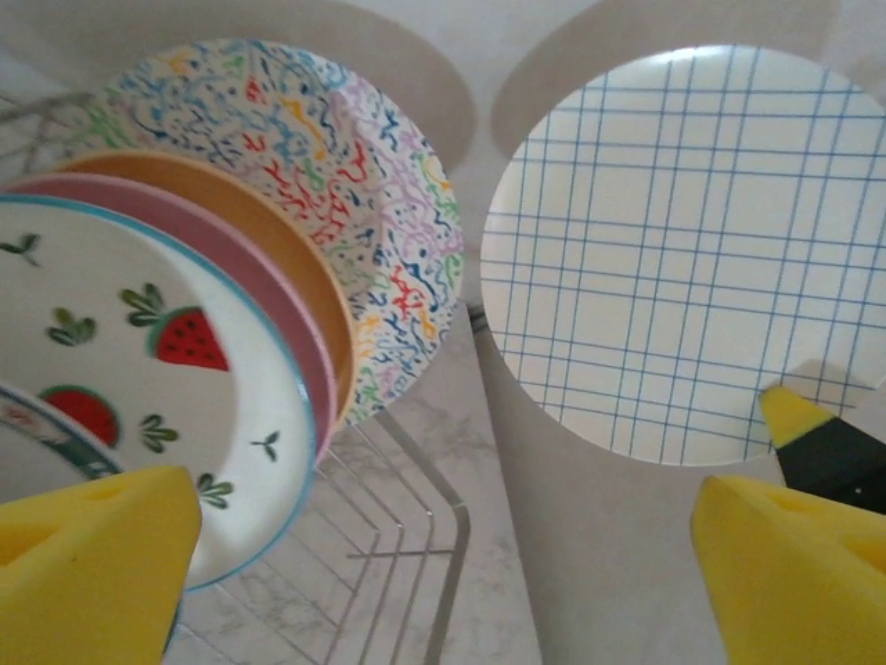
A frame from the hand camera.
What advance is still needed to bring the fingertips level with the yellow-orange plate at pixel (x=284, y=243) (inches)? 6.6 inches.
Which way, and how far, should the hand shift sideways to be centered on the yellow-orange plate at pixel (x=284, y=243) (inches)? Left by 3.0 inches.
